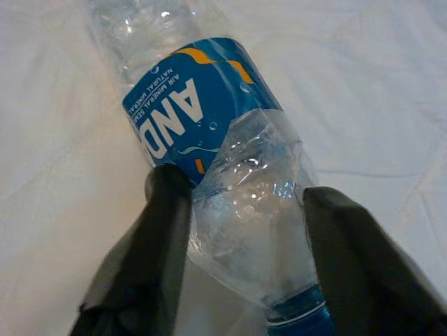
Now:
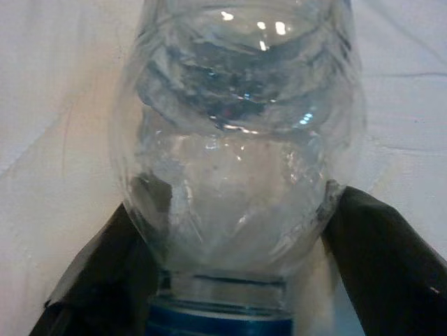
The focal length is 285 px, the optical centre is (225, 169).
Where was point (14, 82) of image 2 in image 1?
out of view
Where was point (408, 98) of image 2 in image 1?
hidden
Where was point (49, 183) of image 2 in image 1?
out of view
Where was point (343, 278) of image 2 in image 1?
on the gripper
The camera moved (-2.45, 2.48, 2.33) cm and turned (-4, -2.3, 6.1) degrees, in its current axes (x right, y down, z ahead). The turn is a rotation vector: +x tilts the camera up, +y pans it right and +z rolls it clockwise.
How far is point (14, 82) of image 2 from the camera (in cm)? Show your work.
Match in image 1: out of view, so can't triangulate
Estimated depth ~ 11.8 cm
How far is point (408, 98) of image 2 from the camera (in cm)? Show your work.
Match in image 1: hidden, so can't triangulate
Estimated depth ~ 11.6 cm
